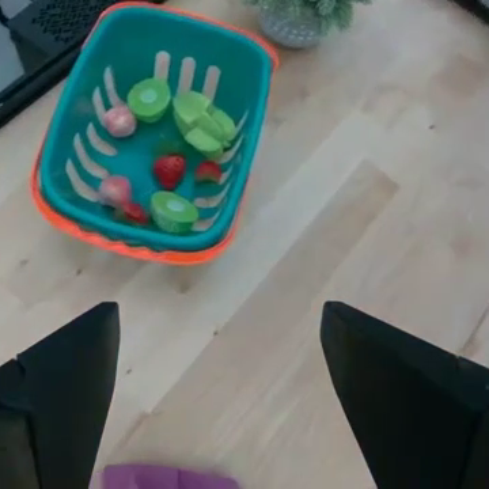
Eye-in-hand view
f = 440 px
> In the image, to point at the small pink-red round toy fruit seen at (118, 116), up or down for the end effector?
Camera frame says up.
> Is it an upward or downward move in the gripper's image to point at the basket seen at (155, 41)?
Shift up, then it points at the basket seen at (155, 41).
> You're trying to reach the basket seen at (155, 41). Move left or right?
Easy: left.
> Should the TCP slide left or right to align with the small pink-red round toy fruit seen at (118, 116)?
Pretty sure it's left.
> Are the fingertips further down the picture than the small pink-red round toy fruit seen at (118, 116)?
Yes.
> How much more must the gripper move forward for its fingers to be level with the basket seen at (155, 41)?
36.8 cm along the approach axis.
